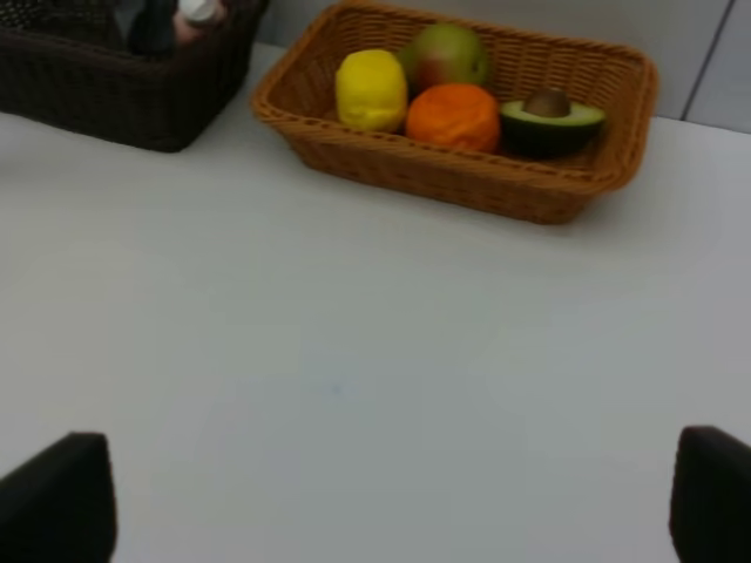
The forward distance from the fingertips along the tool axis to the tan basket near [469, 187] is 0.423 m.
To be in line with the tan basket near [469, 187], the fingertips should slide 0.069 m right.
